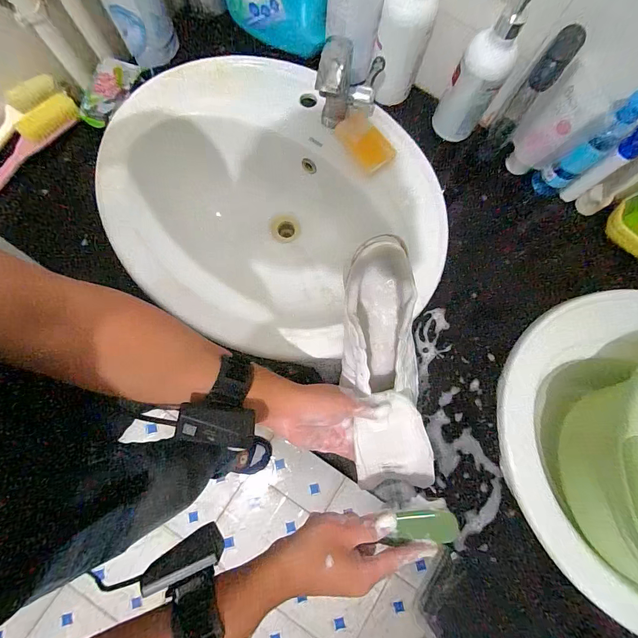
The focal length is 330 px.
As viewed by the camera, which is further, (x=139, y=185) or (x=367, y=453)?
(x=139, y=185)

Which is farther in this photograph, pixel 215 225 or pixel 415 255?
pixel 215 225

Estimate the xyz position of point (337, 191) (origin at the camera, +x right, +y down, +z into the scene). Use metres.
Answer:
(0.031, -0.213, 0.549)

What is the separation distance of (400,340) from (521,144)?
36.7 cm

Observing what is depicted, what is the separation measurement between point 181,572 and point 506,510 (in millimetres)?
403

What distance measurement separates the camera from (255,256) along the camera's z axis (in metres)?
0.600

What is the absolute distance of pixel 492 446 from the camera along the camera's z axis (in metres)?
0.450

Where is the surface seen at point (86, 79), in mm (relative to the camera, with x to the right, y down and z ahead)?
(-362, -373, 512)

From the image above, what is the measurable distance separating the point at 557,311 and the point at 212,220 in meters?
0.561

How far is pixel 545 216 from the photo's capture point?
1.693 feet

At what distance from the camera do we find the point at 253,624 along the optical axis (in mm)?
276

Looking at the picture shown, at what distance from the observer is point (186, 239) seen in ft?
1.803

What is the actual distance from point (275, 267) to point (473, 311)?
1.119 ft

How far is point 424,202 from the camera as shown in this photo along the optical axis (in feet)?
1.626

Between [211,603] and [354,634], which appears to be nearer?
[211,603]

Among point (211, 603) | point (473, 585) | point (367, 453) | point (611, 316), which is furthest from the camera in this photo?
point (473, 585)

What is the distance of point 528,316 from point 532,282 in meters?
0.055

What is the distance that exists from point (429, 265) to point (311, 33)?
1.338 ft

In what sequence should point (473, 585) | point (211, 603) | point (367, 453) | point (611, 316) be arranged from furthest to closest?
point (473, 585), point (611, 316), point (367, 453), point (211, 603)

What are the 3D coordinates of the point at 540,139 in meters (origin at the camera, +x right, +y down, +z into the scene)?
(0.312, -0.254, 0.462)

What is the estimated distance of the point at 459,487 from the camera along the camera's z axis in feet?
1.450

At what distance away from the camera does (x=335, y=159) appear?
517mm

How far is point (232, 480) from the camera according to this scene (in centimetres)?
113.3
